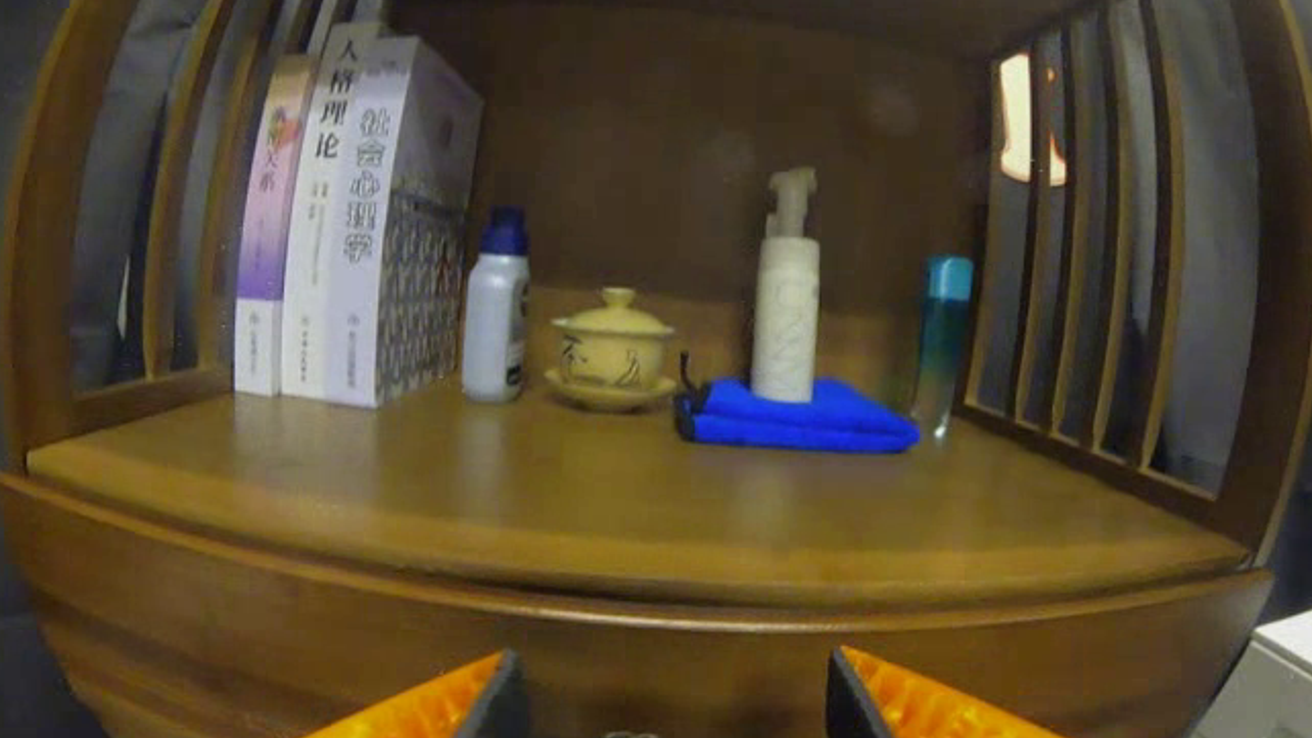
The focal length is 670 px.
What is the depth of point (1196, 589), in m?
0.194
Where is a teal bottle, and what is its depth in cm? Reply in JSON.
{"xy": [945, 332], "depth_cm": 45.3}
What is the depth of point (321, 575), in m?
0.171
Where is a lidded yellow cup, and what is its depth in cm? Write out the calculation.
Location: (612, 352)
Edge pixels: (554, 349), (675, 349)
Size in pixels = 675 - 554 = 121 px
Actual size: about 7.7 cm
Distance = focal length * actual size / size in pixels = 670 * 7.7 / 121 = 42.6 cm
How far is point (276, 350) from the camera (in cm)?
35.4
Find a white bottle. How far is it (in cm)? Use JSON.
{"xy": [497, 311], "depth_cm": 40.0}
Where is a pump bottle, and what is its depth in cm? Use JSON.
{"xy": [783, 301], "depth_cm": 45.0}
